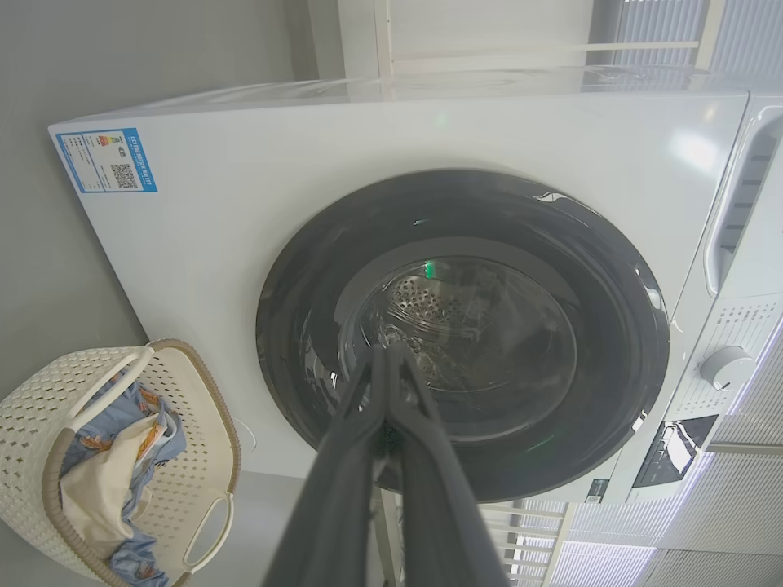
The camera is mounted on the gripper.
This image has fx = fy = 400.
How wide should I open the fingers to get around the dial at x=724, y=366 (cm)? Roughly is fine. Just the number. -> 5
What's the distance from my viewpoint to the dial at x=724, y=366 (cm)? Roughly is fine. Just the number. -> 47
Distance of the cream basket at x=13, y=425 from the lens (cm)? Roughly is fine. Just the number. -> 36
